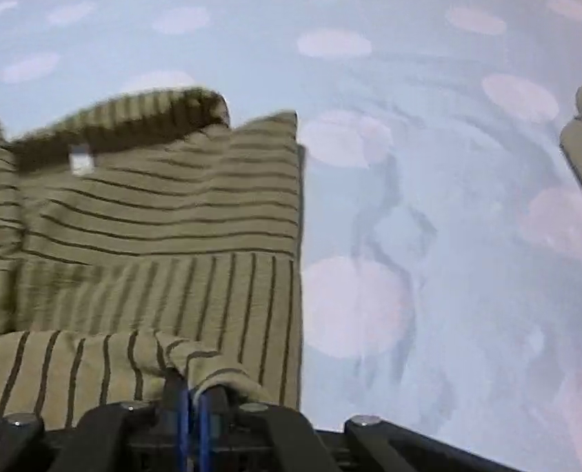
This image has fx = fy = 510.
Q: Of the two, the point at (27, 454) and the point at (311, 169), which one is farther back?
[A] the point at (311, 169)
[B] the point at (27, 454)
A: [A]
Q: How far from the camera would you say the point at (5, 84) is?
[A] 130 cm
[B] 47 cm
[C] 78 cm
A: [B]
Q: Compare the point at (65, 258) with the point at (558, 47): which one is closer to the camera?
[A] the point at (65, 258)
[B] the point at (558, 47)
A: [A]
